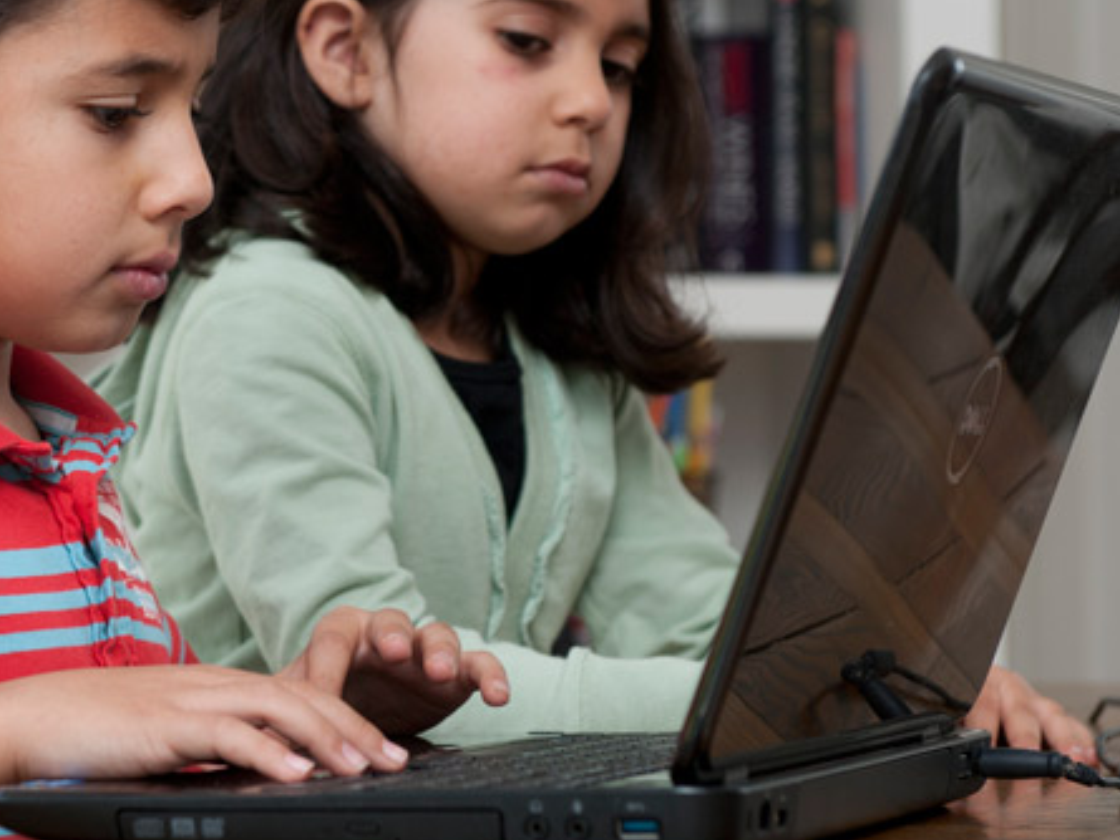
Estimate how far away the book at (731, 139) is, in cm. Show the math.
Edges: (731, 33), (731, 272)
Physical size ≈ 23.7 cm
Size in the image = 272 − 33 = 239 px
Focal length ≈ 2330 px
Depth = focal length × physical size / size in the image = 2330 × 23.7 / 239 = 231.1 cm
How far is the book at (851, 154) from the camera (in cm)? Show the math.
Edges: (848, 25), (846, 255)
Physical size ≈ 22.6 cm
Size in the image = √((848 − 846)² + (255 − 25)²) = 230 px
Depth = focal length × physical size / size in the image = 2330 × 22.6 / 230 = 228.9 cm
